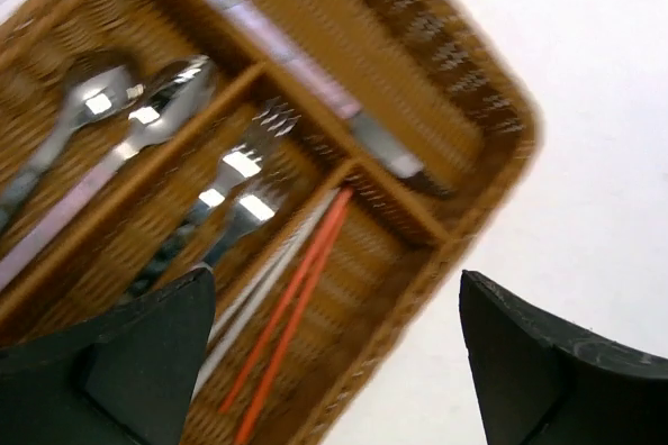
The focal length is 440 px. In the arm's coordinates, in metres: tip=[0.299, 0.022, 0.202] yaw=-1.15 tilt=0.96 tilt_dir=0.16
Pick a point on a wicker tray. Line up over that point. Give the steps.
Wicker tray: pixel (366, 15)
Spot straight below the gripper: (272, 262)
Error right in the image: about 0.078 m
Error up in the image: about 0.192 m
Image right, in the arm's axes = (cos(yaw), sin(yaw)) = (cos(-1.15), sin(-1.15)) = (0.408, -0.913)
Image up, in the arm's axes = (-sin(yaw), cos(yaw)) = (0.913, 0.408)
Move = error right * image right + error up * image up = 0.078 * (0.408, -0.913) + 0.192 * (0.913, 0.408) = (0.207, 0.007) m
Goal = tip + move = (0.299, 0.022) + (0.207, 0.007) = (0.506, 0.029) m
Length of the move = sqrt(0.207^2 + 0.007^2) = 0.207 m
Lined up to begin with (within 0.02 m)? 0.207 >= 0.02, so no
